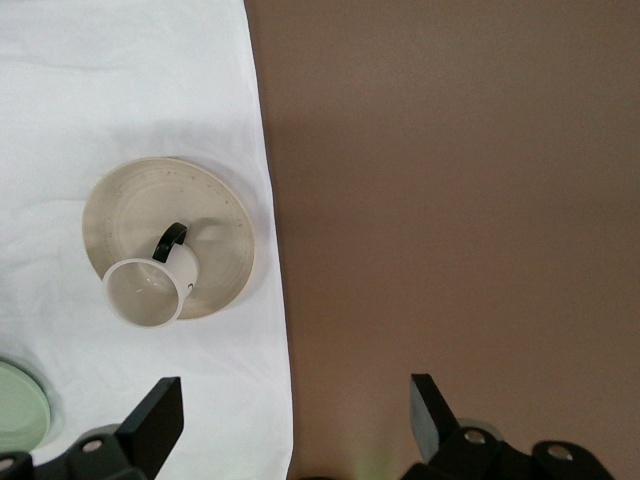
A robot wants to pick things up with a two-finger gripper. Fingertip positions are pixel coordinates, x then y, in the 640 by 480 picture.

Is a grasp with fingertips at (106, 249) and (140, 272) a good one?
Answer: Yes

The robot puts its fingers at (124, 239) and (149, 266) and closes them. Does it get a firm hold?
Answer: Yes

